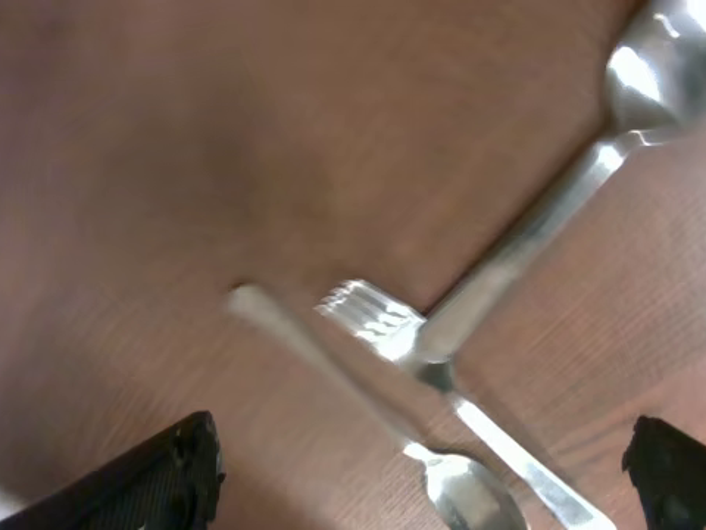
I want to point straight at the steel spoon at column 472, row 499. In my camera view, up or down?
Answer: down
Which side of the fingers is the metal fork on, and how far over in meters? Round it. Positive means right.
Answer: -0.02
Which way should I jog the tool to line it up with the long metal handle at column 455, row 318, left or right?
Answer: right
Is the steel spoon at column 472, row 499 located at the right of the gripper, in this picture?
Answer: Yes
Project the fingertip-to-metal fork vector onto the approach axis: how long is it in meters? Round it.
Answer: 0.12
